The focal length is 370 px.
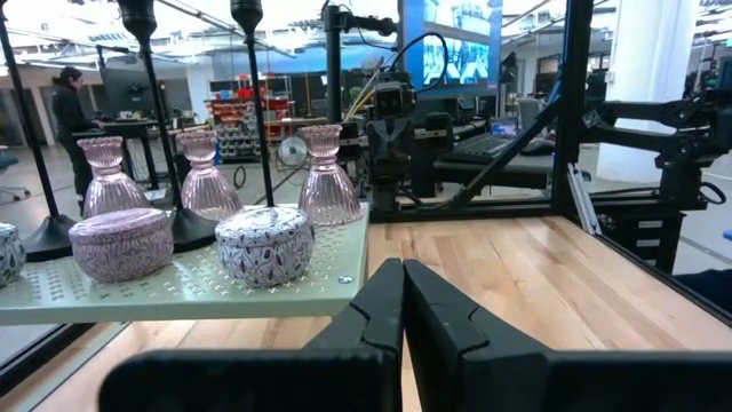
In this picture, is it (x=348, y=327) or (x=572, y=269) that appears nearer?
(x=348, y=327)

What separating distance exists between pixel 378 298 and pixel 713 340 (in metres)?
0.436

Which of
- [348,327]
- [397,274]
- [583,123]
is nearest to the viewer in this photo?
[348,327]

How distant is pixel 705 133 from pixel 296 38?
3.457 m

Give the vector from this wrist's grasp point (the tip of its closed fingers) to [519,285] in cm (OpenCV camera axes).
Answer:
(17.8, 7.6, 35.2)

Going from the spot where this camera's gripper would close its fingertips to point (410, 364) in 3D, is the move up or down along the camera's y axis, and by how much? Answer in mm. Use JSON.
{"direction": "down", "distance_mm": 125}

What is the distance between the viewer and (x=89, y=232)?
0.262 metres

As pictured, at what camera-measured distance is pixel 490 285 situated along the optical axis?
0.466 m

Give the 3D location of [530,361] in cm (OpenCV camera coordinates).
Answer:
(1.7, 1.6, 3.9)

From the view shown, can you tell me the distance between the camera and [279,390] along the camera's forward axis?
0.036 meters

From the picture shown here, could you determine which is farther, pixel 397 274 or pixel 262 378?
pixel 397 274

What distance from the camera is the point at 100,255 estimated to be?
26.2 centimetres

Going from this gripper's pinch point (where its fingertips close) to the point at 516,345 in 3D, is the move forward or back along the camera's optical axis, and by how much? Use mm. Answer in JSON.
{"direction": "back", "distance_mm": 51}

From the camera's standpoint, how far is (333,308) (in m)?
0.229

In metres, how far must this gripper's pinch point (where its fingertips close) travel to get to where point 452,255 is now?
0.459

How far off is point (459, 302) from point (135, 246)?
0.274 metres

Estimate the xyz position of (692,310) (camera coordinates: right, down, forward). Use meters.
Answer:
(0.347, 0.109, 0.393)

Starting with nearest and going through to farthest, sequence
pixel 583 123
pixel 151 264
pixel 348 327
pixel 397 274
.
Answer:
1. pixel 348 327
2. pixel 397 274
3. pixel 151 264
4. pixel 583 123

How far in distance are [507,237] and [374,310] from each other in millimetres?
572

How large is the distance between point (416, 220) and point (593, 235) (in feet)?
0.953

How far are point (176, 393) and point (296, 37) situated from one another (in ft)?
12.819

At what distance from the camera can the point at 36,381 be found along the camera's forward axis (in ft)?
1.157

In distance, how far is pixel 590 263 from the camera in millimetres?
500

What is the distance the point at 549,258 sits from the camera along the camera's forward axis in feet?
1.722

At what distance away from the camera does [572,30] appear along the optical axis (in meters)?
0.642

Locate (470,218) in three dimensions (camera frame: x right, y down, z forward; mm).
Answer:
(190, 16, 693)

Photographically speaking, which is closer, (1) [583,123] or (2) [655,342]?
(2) [655,342]
